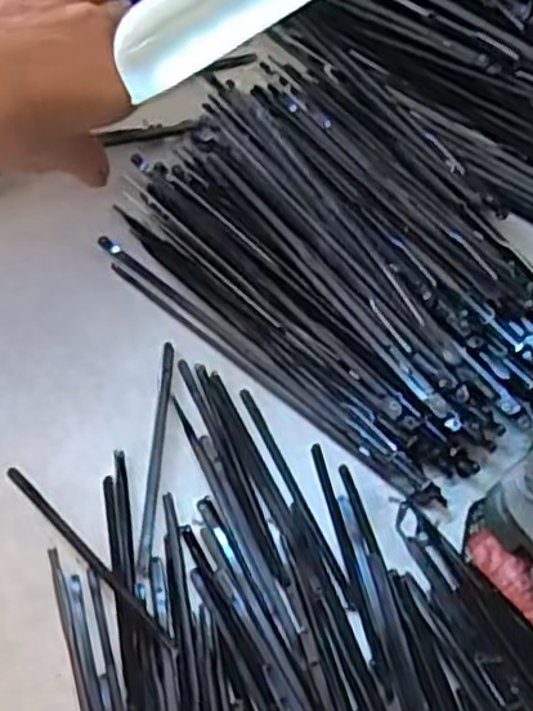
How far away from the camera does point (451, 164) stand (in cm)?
40.7

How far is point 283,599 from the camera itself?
0.308 metres

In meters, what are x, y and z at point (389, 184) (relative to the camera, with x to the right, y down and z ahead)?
(0.057, -0.079, 0.399)

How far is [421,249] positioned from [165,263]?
0.372ft

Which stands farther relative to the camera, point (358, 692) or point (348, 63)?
point (348, 63)

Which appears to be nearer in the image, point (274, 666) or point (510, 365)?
point (274, 666)

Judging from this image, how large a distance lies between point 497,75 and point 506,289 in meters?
0.128

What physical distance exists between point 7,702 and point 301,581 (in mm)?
113

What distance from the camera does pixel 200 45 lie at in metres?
0.180

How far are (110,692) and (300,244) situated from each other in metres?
0.198

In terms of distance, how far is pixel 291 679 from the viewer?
290mm

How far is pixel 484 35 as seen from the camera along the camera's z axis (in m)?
0.440

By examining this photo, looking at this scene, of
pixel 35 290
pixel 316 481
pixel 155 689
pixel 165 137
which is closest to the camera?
pixel 155 689

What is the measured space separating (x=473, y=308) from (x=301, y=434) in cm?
8.8

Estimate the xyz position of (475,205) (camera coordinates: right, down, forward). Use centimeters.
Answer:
(9.7, -7.0, 40.3)

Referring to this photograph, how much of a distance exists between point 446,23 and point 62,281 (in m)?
0.239

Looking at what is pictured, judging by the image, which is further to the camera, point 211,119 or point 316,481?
point 211,119

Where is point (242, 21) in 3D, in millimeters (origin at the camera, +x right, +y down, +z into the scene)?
(-5, -70, 180)

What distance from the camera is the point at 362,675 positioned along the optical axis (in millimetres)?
295

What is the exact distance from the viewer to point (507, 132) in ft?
1.383

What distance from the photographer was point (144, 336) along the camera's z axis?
364 millimetres

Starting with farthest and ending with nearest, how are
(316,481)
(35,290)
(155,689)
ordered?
(35,290) → (316,481) → (155,689)

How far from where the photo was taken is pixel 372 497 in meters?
0.335
